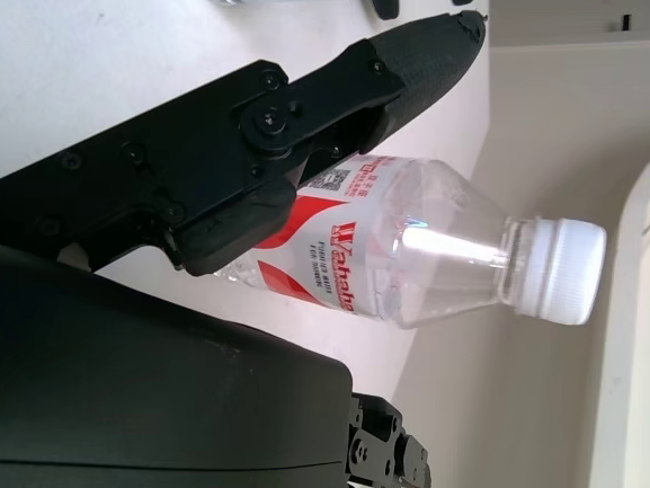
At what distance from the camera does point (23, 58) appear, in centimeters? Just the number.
13.7
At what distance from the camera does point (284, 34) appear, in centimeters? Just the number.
24.8
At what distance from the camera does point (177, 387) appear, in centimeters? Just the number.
6.2
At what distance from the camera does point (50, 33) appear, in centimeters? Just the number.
14.3
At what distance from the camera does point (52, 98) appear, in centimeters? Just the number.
14.7
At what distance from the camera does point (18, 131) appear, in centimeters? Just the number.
14.0
